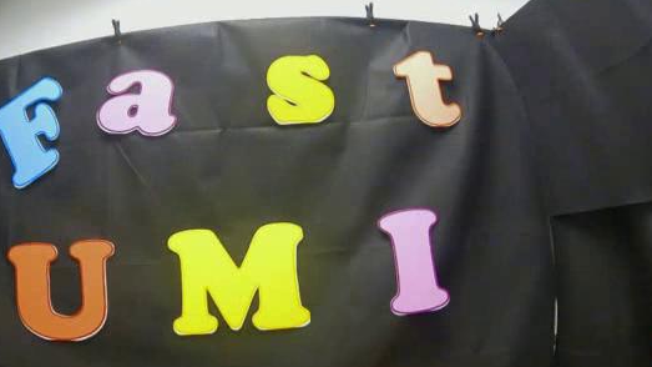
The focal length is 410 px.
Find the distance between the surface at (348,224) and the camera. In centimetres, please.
Approximately 97.3 cm
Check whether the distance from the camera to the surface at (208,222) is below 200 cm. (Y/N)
Y
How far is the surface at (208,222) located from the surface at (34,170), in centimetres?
Approximately 52.0 cm
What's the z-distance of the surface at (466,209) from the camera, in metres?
Approximately 0.990 m
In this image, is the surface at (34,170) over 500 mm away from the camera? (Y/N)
Y
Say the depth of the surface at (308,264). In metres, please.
Approximately 0.928 m
